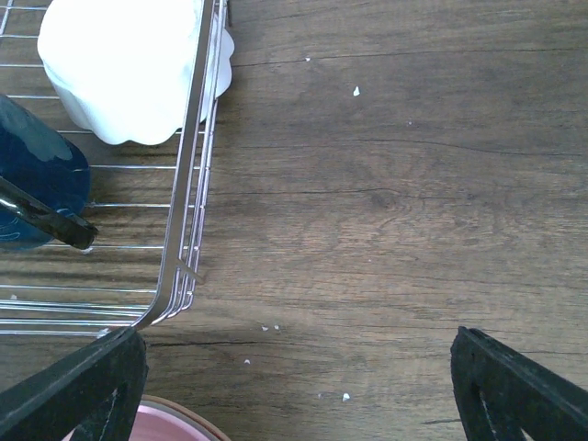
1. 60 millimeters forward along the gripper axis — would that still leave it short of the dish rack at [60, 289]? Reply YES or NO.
YES
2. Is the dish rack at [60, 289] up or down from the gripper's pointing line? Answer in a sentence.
For pointing at the dish rack at [60, 289], the required vertical shift in the gripper frame is down.
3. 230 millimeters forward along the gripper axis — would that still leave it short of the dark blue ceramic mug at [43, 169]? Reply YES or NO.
NO
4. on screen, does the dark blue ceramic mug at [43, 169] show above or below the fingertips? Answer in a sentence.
The dark blue ceramic mug at [43, 169] appears above the fingertips in the photo.
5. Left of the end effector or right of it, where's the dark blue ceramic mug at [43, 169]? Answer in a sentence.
Compared with the jaws, the dark blue ceramic mug at [43, 169] is off to the left.
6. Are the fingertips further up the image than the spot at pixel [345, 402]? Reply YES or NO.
YES.
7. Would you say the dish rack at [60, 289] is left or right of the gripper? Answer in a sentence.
The side of the gripper that the dish rack at [60, 289] is on is the left.
